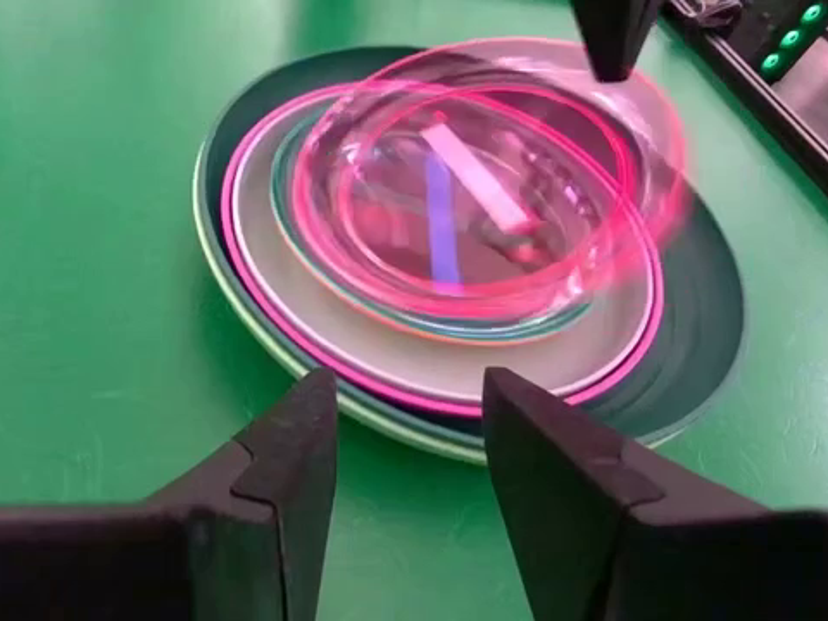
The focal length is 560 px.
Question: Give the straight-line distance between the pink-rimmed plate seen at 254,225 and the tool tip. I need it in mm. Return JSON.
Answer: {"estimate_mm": 136}

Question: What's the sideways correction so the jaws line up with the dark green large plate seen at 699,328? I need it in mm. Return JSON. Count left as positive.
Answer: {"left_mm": -132}

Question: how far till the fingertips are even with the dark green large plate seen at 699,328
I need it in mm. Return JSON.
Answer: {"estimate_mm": 117}

